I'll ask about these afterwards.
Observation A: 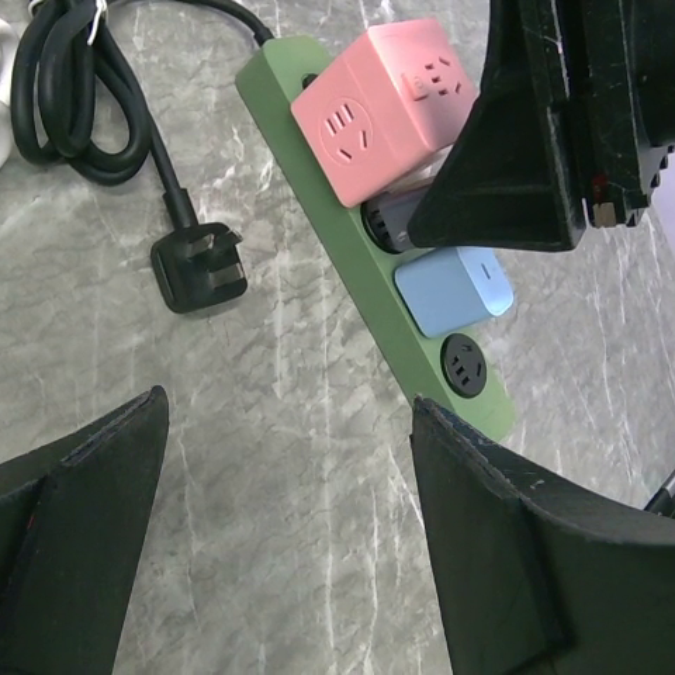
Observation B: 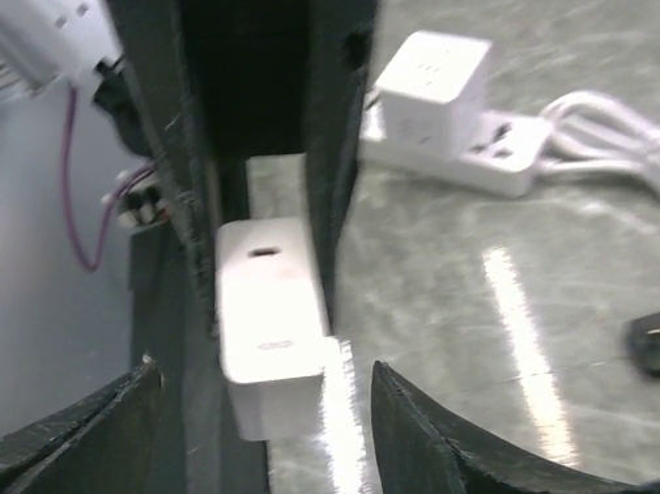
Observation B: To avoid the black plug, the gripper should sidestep left.
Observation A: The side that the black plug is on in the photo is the left.
